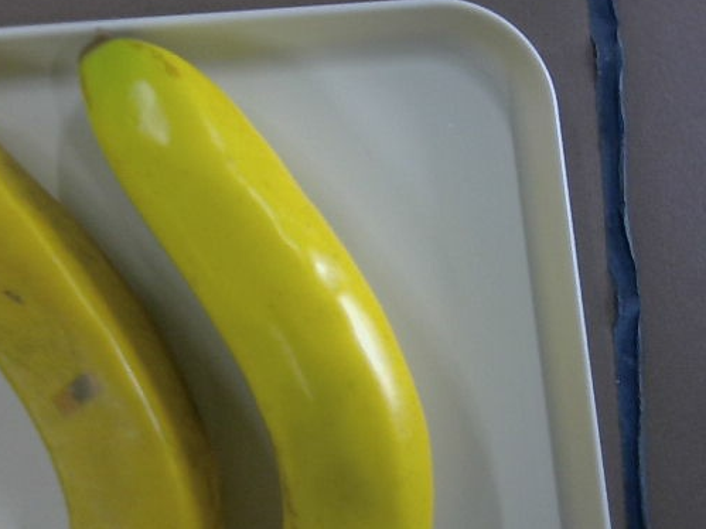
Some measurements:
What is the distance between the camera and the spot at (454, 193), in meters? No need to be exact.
0.20 meters
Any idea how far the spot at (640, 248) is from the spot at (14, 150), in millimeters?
194 millimeters
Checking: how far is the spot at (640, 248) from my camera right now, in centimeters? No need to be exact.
21 centimeters
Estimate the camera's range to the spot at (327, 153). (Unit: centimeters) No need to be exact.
20 centimeters
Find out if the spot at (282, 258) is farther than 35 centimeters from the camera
nope
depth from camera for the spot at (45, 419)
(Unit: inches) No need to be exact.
6 inches
